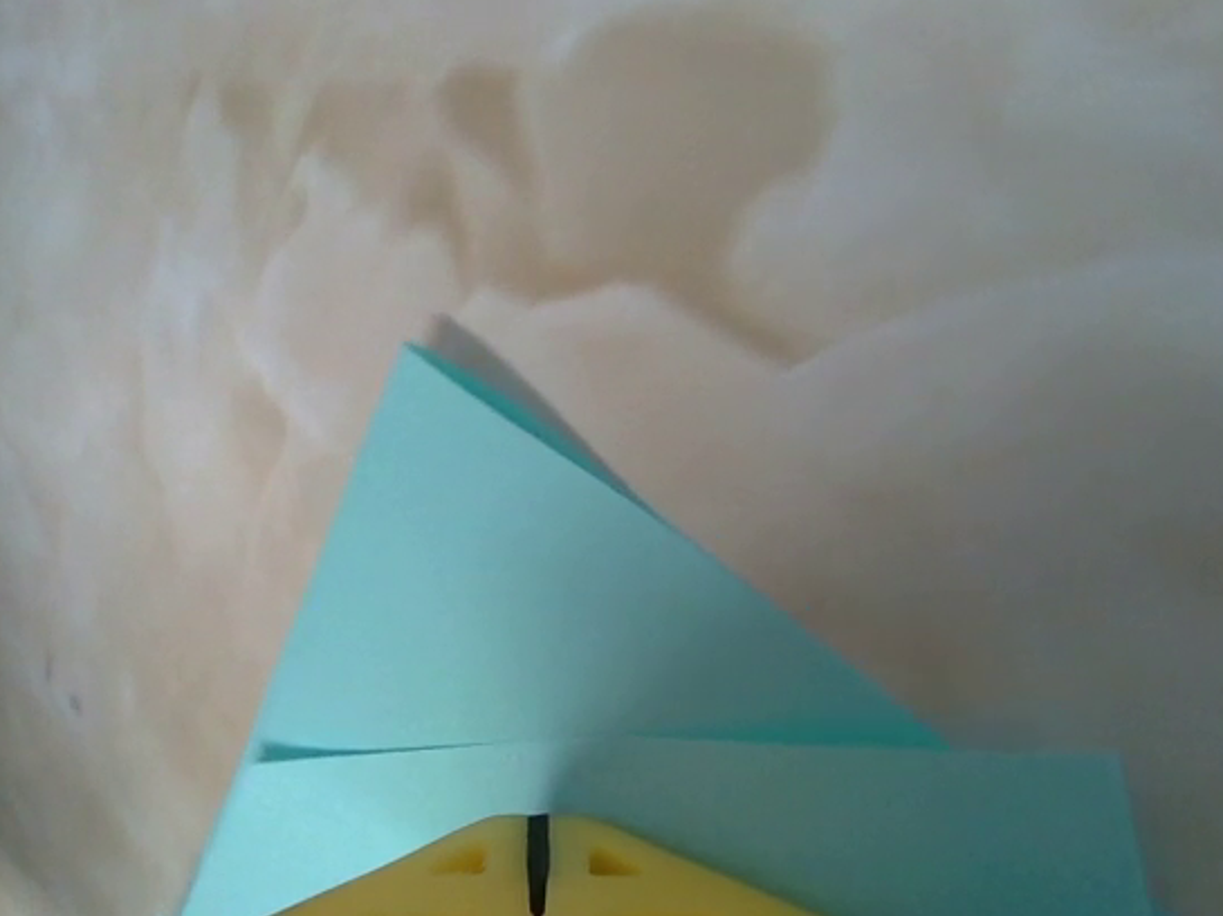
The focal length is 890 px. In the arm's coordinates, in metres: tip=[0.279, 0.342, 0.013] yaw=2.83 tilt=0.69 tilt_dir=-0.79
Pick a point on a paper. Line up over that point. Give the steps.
Paper: at (1001, 858)
Going straight down, the gripper lands at: (554, 855)
Offset right in the picture ≈ 0.043 m
Offset up in the picture ≈ 0.013 m
Picture right, in the arm's axes = (cos(yaw), sin(yaw)) = (cos(2.83), sin(2.83)) = (-0.952, 0.307)
Picture up, in the arm's axes = (-sin(yaw), cos(yaw)) = (-0.307, -0.952)
Move = offset right × picture right + offset up × picture up = 0.043 × (-0.952, 0.307) + 0.013 × (-0.307, -0.952) = (-0.045, 0.001) m
New position = tip + move = (0.279, 0.342) + (-0.045, 0.001) = (0.234, 0.343) m
Length of the move = √((-0.045)² + 0.001²) = 0.045 m
Lined up already (within 0.02 m)? 0.045 ≥ 0.02, so no
